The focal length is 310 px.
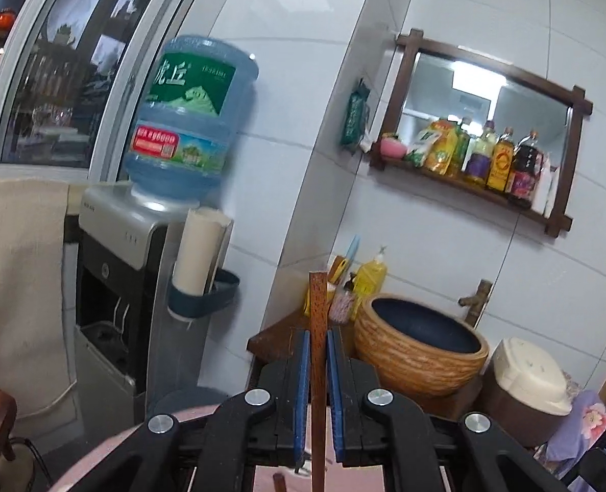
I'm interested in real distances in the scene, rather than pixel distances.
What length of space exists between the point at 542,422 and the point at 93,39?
1466 millimetres

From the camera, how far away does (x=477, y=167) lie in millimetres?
845

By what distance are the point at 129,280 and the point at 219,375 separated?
44.8 centimetres

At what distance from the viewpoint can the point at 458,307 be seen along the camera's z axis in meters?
0.975

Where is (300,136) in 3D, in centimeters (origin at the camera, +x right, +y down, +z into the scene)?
(-0.7, -26.8, 73.5)

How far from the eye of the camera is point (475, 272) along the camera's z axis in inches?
37.30

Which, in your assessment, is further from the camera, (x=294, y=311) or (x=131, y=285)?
(x=294, y=311)

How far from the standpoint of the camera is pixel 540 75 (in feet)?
2.549

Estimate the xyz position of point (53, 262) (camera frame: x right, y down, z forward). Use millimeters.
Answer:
(-677, 35, 647)

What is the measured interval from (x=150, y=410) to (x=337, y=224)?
84.7 centimetres

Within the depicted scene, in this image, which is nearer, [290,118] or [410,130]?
[290,118]

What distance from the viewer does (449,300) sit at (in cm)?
98.7

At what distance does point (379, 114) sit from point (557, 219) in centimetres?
72.1

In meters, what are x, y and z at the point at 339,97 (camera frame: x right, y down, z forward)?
(0.091, -0.383, 0.741)

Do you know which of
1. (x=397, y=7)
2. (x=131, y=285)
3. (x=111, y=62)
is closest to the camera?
(x=131, y=285)

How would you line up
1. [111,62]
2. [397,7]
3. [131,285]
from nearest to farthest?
[131,285] < [111,62] < [397,7]

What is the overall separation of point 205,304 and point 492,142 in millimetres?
960

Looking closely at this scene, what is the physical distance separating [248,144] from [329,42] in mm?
347

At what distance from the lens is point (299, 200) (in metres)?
0.763

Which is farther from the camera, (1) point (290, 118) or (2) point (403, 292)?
(2) point (403, 292)

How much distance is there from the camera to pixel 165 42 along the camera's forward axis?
0.726m

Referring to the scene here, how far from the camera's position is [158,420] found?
64 millimetres

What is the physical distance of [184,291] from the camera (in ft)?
2.037
